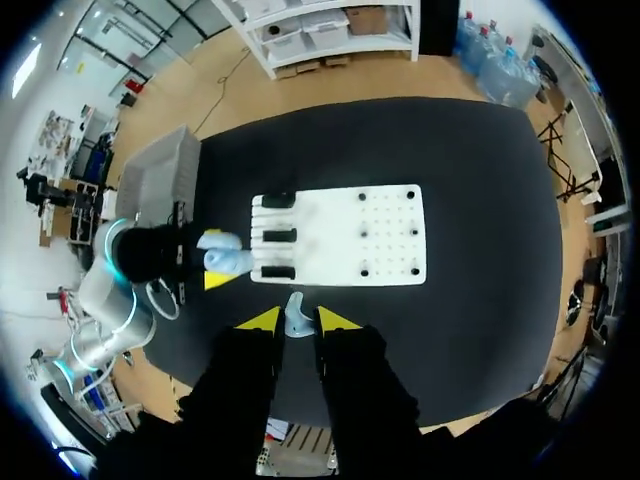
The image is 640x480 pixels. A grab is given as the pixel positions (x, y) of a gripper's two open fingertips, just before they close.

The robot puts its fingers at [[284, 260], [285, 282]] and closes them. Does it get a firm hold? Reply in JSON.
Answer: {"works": true}

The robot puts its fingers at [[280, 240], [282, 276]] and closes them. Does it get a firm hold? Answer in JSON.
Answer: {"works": false, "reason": "blocked"}

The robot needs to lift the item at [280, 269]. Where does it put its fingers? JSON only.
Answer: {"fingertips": [[283, 260], [283, 283]]}

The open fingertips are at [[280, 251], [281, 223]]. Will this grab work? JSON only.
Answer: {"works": true}

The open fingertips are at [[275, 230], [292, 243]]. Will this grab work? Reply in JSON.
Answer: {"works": false, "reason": "too_narrow"}

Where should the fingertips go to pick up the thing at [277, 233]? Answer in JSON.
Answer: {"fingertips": [[283, 225], [283, 248]]}

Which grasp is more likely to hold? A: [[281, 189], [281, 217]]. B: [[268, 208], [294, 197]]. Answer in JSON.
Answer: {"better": "A", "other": "too_narrow"}

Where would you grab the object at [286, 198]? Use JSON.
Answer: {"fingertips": [[281, 216], [283, 190]]}

